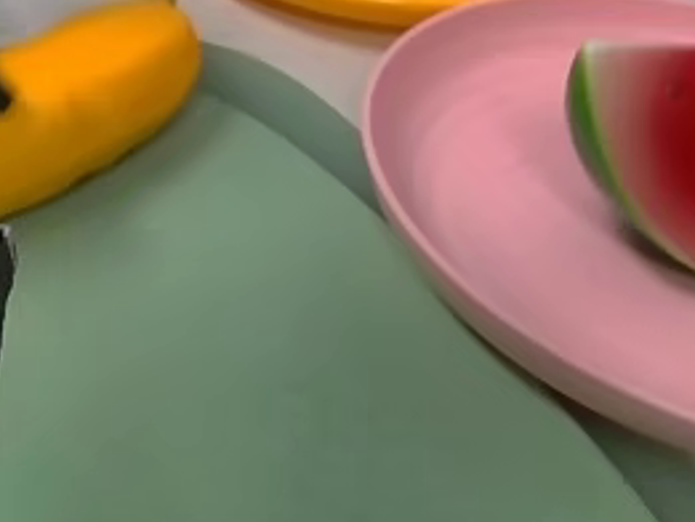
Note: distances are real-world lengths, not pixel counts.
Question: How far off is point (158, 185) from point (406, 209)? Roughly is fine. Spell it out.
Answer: sixty-four millimetres

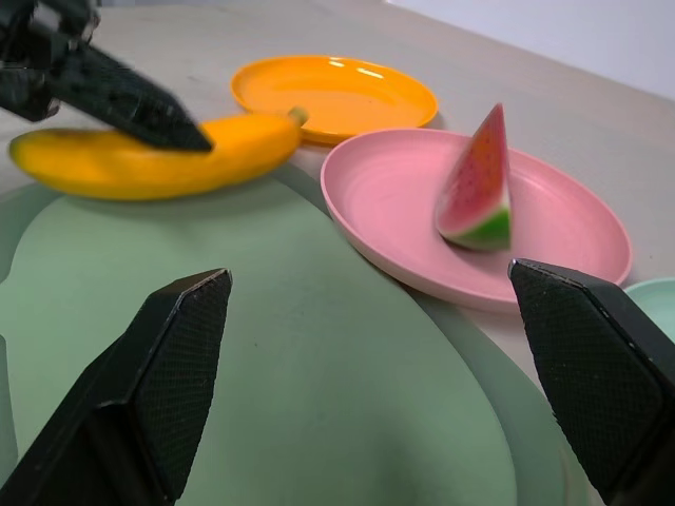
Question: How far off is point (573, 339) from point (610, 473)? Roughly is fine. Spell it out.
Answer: twenty-two millimetres

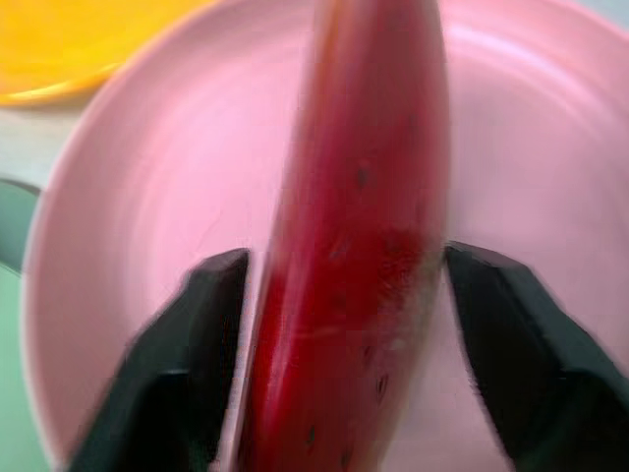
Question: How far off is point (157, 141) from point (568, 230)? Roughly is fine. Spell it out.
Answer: one hundred forty-five millimetres

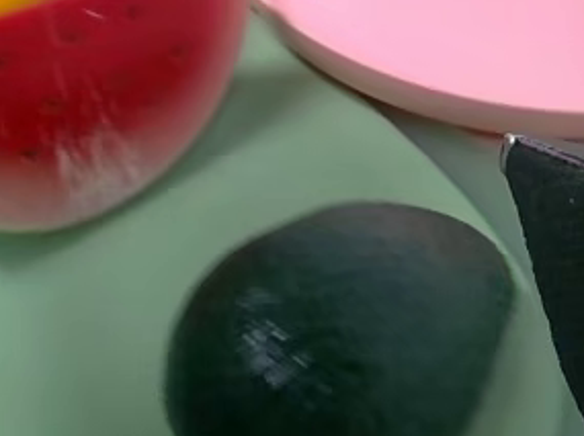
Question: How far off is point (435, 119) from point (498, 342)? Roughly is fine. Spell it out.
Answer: one hundred ten millimetres

